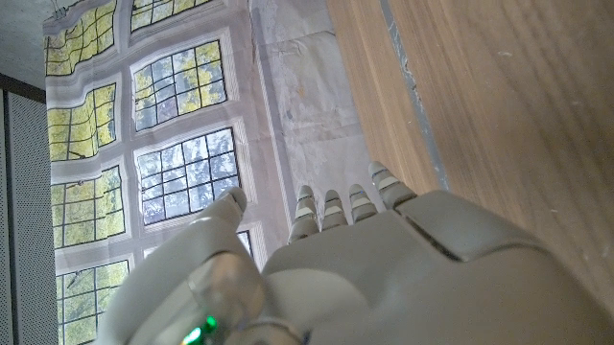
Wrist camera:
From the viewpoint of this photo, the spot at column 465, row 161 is 173 millimetres away.
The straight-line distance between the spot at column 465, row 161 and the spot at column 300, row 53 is 471 millimetres.
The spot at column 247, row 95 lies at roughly 525 millimetres from the camera.
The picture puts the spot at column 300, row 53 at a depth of 531 millimetres.
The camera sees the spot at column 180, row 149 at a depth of 535 millimetres.
